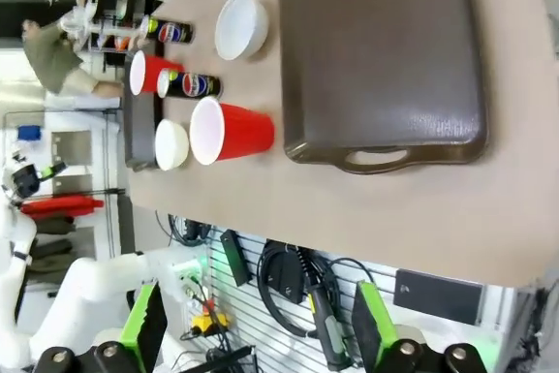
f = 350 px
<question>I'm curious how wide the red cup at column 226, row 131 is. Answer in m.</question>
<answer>0.080 metres</answer>
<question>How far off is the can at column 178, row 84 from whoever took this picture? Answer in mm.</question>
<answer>604 millimetres</answer>
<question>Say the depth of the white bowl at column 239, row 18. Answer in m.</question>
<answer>0.580 metres</answer>
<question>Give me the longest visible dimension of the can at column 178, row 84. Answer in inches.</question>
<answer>4.9 inches</answer>
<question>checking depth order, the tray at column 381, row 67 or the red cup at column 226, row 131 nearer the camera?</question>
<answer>The tray</answer>
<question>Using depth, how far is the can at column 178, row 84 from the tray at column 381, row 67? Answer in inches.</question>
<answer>14.4 inches</answer>
